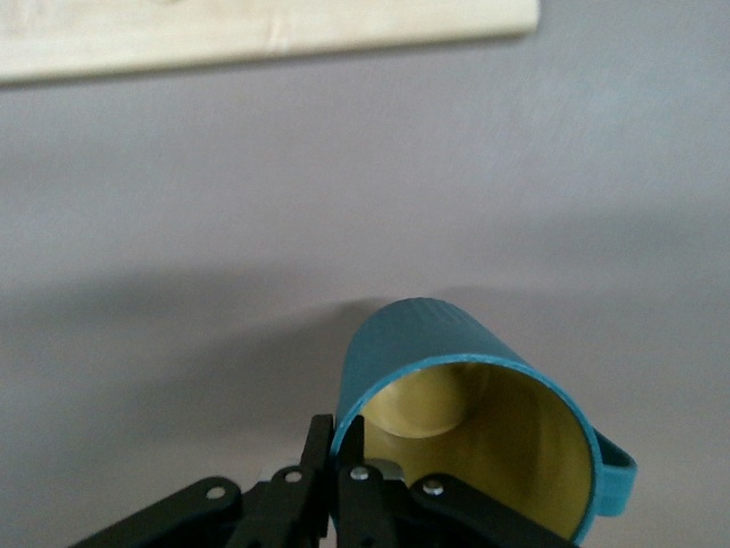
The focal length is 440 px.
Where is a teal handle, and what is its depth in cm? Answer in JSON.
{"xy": [619, 467], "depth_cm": 14.8}
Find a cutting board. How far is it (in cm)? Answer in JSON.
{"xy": [51, 39], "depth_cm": 23.0}
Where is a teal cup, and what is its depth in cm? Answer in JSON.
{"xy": [449, 402], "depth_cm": 21.8}
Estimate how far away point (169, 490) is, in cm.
29.4
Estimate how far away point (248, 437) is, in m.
0.29
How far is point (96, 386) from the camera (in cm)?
28.0
